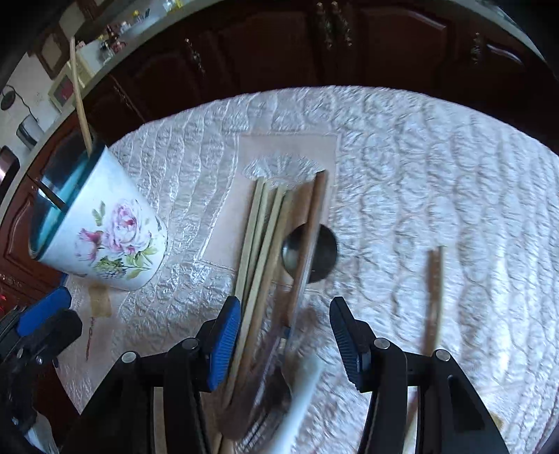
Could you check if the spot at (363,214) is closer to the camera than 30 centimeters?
Yes

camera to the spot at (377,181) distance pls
Approximately 15 centimeters

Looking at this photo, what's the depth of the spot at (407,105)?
Approximately 14 centimeters

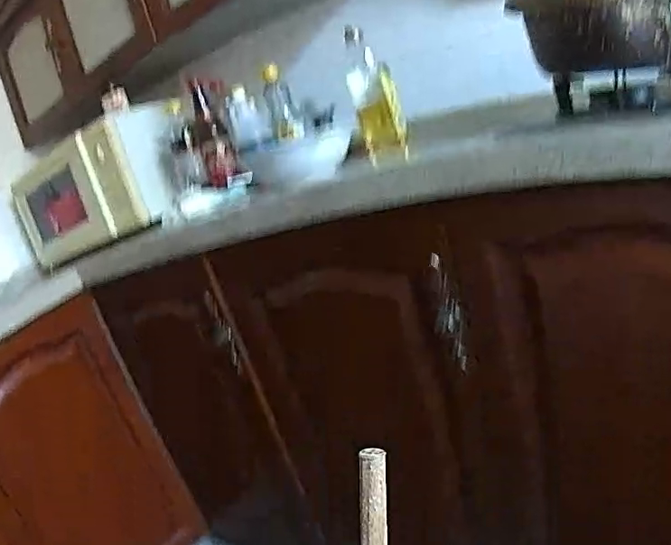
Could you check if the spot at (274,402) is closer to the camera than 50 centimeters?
No

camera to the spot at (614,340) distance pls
Approximately 58 centimeters

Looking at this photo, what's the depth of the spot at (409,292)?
Approximately 71 centimeters

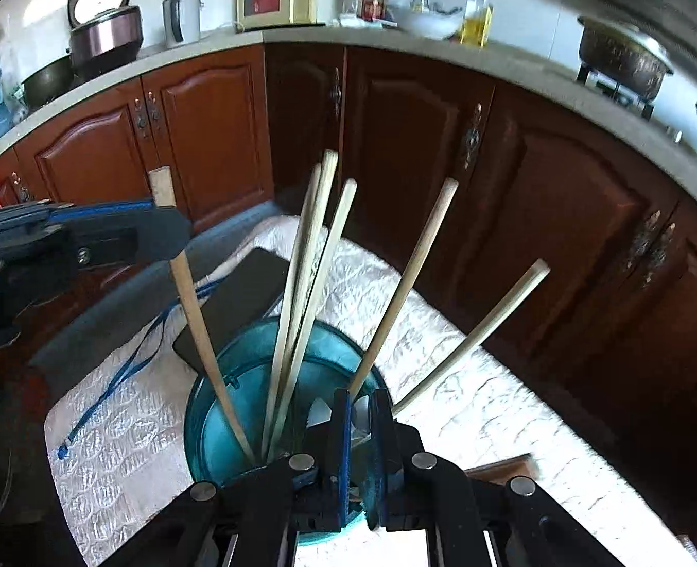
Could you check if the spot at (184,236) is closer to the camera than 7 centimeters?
No

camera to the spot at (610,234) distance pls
Approximately 45 centimeters

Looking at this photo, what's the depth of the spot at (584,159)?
Approximately 43 centimeters

